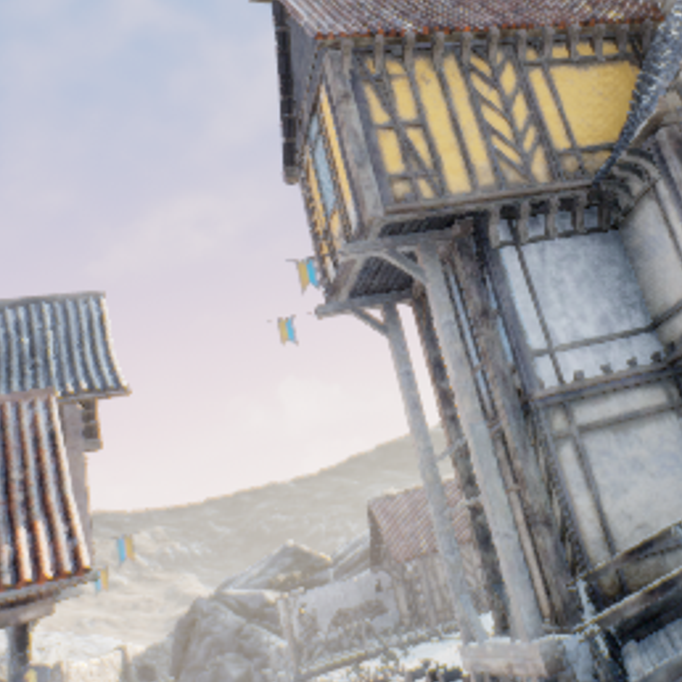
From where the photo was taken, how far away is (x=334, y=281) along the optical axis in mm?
14984

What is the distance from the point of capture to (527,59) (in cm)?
1371

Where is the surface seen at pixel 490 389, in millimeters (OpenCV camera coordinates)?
(2507, 706, 14070)

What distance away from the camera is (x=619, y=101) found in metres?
13.8

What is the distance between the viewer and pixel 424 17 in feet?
45.5

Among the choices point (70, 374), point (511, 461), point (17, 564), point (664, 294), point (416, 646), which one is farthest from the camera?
point (416, 646)

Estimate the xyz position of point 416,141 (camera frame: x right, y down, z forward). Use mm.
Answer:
(1200, -3146, 12853)

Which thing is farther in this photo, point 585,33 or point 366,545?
point 366,545

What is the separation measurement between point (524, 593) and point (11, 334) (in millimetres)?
12542

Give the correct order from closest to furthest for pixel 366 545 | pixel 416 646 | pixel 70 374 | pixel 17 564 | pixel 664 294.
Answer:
pixel 17 564 → pixel 664 294 → pixel 70 374 → pixel 416 646 → pixel 366 545

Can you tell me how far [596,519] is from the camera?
12.2m

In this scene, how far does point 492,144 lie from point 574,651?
23.6 feet

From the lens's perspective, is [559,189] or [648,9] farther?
[648,9]

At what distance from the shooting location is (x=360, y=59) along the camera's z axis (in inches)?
516

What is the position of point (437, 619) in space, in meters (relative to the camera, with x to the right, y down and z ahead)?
(4.60, 11.72, 40.32)

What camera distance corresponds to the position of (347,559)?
204 ft

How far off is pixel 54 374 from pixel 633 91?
12722 millimetres

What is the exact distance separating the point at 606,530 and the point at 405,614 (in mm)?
33757

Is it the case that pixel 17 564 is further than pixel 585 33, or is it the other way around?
pixel 585 33

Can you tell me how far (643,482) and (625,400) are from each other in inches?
46.4

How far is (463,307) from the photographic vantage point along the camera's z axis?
47.4 ft

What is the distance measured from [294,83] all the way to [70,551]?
9.01 m

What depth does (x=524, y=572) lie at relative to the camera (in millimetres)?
12035
